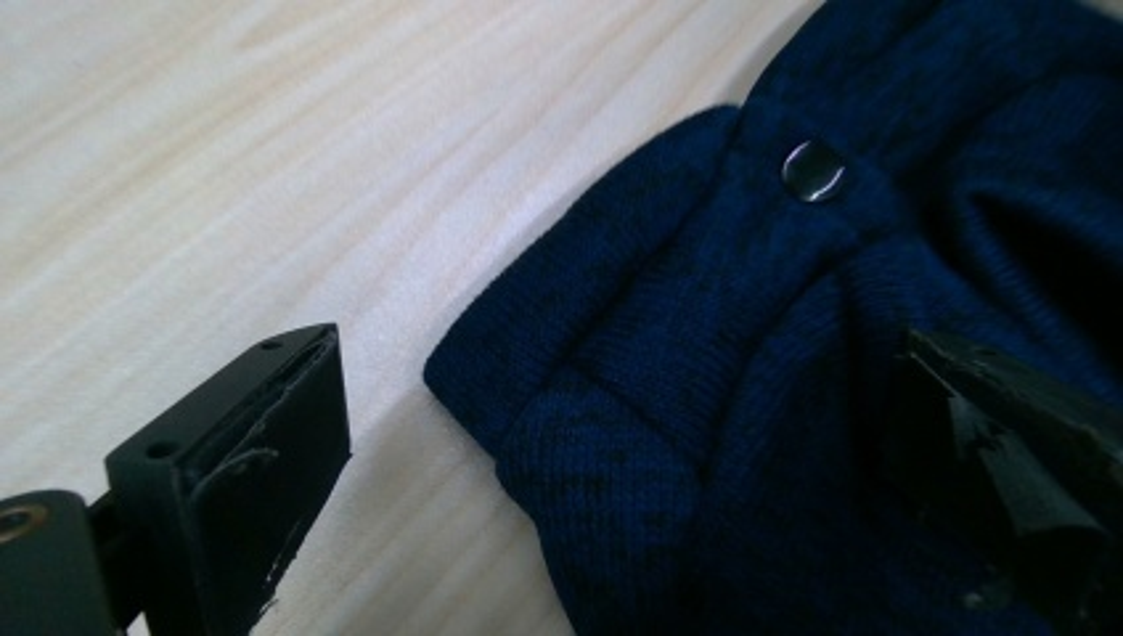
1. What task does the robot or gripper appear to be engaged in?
Handling a garment
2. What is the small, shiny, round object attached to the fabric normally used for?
Fastening clothing
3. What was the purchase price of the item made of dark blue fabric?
The price of the item cannot be determined from the photo.
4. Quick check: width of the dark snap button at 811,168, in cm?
1.1 cm
